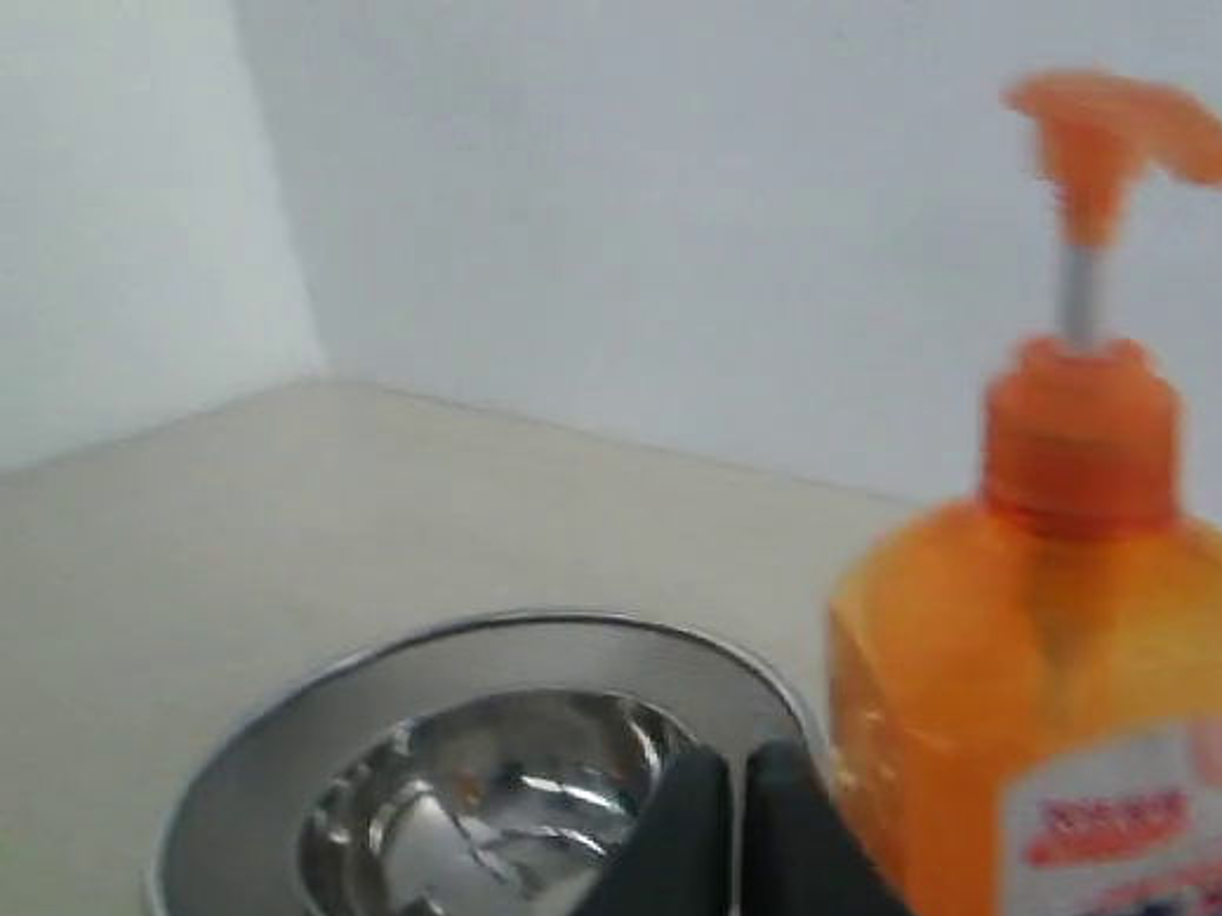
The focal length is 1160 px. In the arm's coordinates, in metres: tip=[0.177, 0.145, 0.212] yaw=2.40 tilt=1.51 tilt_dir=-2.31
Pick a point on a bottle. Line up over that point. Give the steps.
Bottle: at (1096, 707)
Going straight down, the gripper lands: below the picture
Error right in the picture ≈ 0.059 m
Error up in the picture ≈ 0.076 m
Picture right, in the arm's axes = (cos(yaw), sin(yaw)) = (cos(2.40), sin(2.40)) = (-0.737, 0.675)
Picture up, in the arm's axes = (-sin(yaw), cos(yaw)) = (-0.675, -0.737)
Move = error right * picture right + error up * picture up = 0.059 * (-0.737, 0.675) + 0.076 * (-0.675, -0.737) = (-0.095, -0.016) m
Target = tip + move = (0.177, 0.145) + (-0.095, -0.016) = (0.082, 0.129) m
Distance to move = sqrt((-0.095)^2 + (-0.016)^2) = 0.096 m
Lined up to begin with (within 0.02 m)? 0.096 >= 0.02, so no
